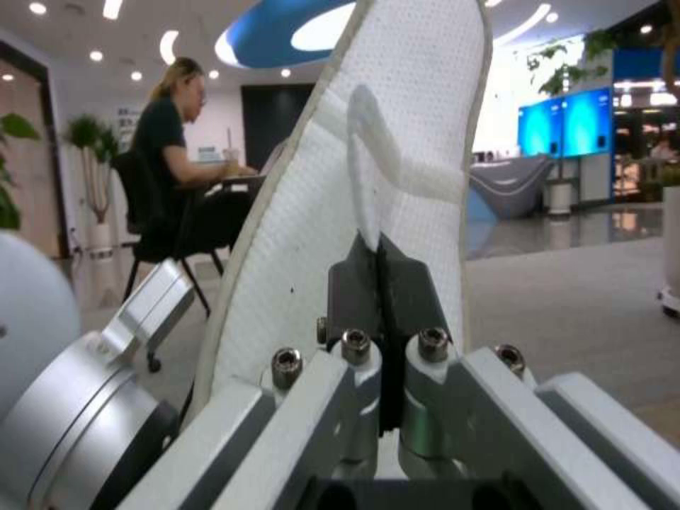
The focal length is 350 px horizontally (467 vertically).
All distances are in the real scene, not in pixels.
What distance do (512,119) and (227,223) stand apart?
19.889 ft

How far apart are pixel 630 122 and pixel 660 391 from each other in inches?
248.07

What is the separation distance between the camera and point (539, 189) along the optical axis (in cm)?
628.0

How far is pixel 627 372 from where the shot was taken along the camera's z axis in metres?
1.271

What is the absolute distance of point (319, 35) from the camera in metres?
5.277

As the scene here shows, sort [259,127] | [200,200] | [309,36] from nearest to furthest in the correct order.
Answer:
[200,200] < [309,36] < [259,127]

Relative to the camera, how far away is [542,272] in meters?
2.738

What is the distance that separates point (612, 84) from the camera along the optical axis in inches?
225.29

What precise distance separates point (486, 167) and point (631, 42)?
8.916 ft

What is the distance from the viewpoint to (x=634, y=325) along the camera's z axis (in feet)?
5.376

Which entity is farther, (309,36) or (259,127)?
(259,127)

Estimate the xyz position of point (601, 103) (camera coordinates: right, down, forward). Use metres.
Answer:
(4.409, -1.944, 5.802)

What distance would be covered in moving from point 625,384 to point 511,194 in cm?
560.9

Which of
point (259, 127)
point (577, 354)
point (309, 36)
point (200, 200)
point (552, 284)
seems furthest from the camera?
point (259, 127)

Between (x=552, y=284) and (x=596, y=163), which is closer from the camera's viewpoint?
(x=552, y=284)

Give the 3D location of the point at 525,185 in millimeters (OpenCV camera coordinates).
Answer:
(3356, -949, 6237)

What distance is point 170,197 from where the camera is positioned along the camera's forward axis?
5.664ft

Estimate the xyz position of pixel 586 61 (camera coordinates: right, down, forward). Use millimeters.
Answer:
(4199, -2493, 5860)

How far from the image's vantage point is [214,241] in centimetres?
181.8

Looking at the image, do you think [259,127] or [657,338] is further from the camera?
[259,127]

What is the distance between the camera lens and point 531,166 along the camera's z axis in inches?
244.70

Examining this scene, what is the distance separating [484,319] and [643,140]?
19.780ft

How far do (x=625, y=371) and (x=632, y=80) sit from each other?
6.356m
